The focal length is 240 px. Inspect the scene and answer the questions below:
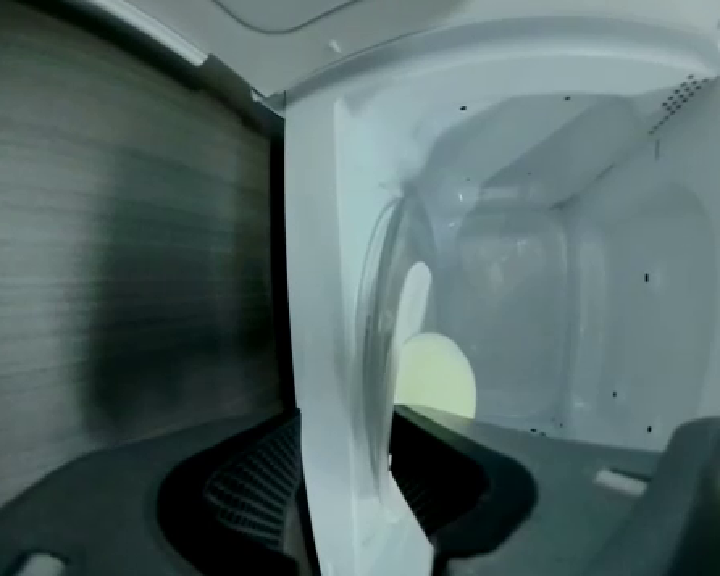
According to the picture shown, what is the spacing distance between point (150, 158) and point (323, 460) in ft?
0.508

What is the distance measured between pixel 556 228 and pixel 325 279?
32.3 centimetres

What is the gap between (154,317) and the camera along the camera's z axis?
71 millimetres

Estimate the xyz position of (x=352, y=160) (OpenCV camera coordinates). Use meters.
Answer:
(-0.003, -0.061, 0.110)

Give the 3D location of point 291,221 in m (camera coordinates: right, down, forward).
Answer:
(-0.031, -0.030, 0.106)

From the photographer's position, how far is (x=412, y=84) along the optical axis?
3.38 inches

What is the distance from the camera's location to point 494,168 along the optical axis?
211 mm

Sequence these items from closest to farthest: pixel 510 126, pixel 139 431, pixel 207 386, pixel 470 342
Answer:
pixel 139 431 < pixel 207 386 < pixel 510 126 < pixel 470 342

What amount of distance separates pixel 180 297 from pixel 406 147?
15.1 cm

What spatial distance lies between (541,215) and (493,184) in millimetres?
87

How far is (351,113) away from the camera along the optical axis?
9.9cm

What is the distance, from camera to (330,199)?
101mm

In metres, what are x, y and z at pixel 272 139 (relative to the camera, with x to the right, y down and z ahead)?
(-0.049, -0.085, 0.122)

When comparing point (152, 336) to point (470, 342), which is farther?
point (470, 342)

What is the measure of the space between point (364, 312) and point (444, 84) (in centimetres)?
10.8

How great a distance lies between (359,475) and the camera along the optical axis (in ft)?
0.349

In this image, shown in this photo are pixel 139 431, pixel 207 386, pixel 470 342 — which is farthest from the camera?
pixel 470 342

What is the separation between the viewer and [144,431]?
0.061 metres

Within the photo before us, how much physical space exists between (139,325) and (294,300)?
6.3cm

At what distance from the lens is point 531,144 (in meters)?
0.152

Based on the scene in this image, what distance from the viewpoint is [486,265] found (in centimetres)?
31.0

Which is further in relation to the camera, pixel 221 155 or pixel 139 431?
pixel 221 155

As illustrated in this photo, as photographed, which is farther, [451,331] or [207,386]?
[451,331]
